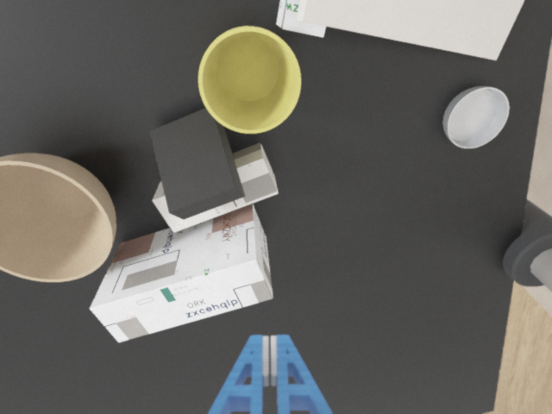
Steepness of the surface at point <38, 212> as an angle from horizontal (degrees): 46
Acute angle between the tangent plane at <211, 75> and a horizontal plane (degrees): 78
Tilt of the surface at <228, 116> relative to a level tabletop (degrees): 86
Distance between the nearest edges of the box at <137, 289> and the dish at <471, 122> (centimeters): 20.6
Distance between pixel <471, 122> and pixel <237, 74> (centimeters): 23.5
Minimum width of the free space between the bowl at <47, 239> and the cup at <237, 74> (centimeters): 11.9
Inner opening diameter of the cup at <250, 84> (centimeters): 6.9
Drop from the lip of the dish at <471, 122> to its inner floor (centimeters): 1.2
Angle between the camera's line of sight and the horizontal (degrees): 58
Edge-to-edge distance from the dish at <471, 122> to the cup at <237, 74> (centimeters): 15.8
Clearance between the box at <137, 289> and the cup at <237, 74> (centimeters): 9.8
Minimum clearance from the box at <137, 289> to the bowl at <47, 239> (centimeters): 1.5
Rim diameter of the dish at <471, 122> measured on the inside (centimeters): 5.7
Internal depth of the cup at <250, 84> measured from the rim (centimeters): 5.6
